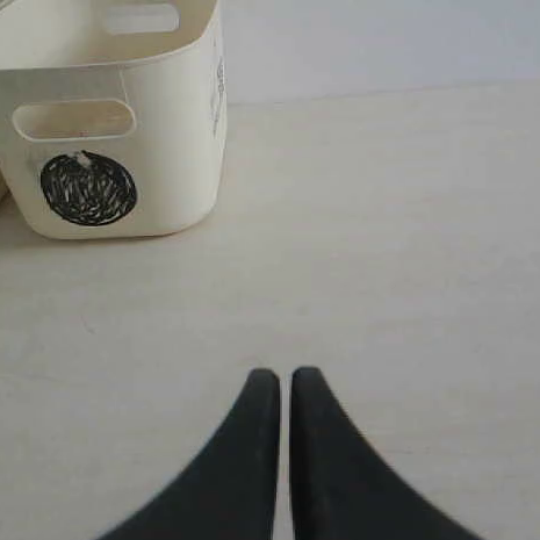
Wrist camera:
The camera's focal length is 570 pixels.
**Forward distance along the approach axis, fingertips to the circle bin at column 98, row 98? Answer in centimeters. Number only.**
28.3

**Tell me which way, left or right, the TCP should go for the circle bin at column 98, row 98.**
left

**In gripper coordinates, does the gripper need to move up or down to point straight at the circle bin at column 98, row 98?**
up

